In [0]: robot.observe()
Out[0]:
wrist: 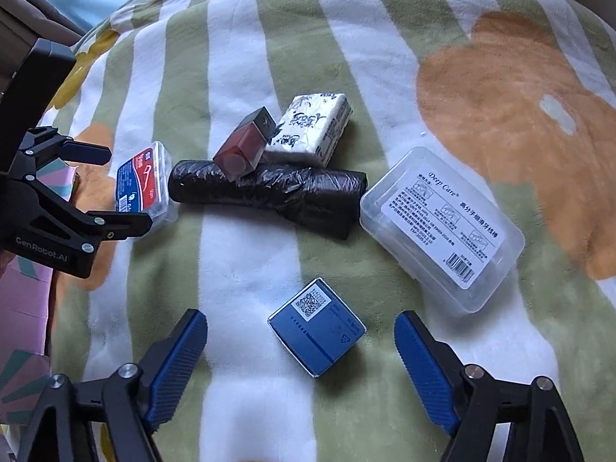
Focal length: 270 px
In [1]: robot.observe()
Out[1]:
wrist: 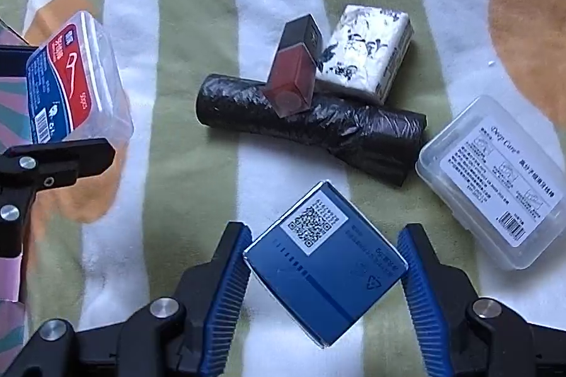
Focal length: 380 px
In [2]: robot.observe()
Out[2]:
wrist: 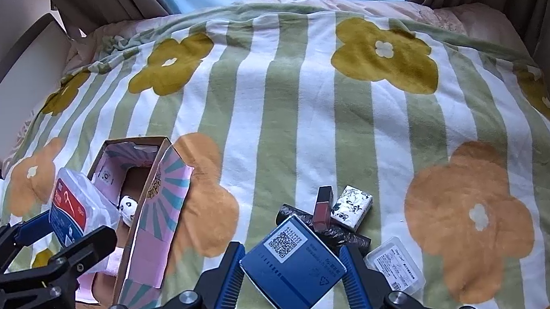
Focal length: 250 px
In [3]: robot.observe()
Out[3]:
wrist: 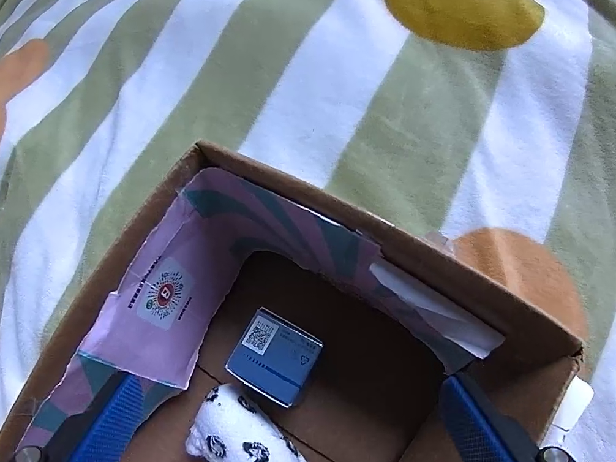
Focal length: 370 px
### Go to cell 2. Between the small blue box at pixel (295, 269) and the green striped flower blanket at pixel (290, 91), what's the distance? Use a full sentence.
The real-world distance between the small blue box at pixel (295, 269) and the green striped flower blanket at pixel (290, 91) is approximately 42.6 cm.

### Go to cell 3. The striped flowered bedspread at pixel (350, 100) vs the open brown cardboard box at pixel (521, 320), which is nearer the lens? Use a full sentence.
Looking at the striped flowered bedspread at pixel (350, 100) and the open brown cardboard box at pixel (521, 320), what sits nearer the lens is the open brown cardboard box.

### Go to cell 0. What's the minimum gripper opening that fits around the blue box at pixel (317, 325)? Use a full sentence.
The blue box at pixel (317, 325) measures 3.5 cm across.

